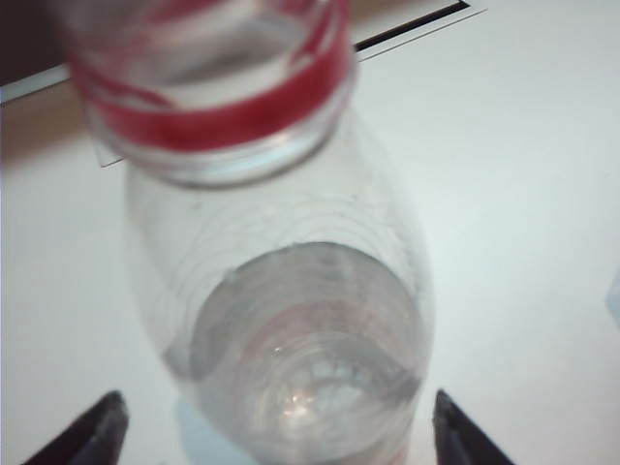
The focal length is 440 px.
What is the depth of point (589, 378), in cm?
22.3
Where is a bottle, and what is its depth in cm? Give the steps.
Pixel: (276, 251)
Edge pixels: (127, 262), (393, 186)
Span in the image = √((393 - 127)² + (262 - 186)²) = 277 px
Physical span ≈ 19.1 cm
Distance from the camera = focal length · physical span / span in the image = 440 · 19.1 / 277 = 30.3 cm
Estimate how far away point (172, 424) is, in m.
0.232
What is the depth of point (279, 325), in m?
0.253
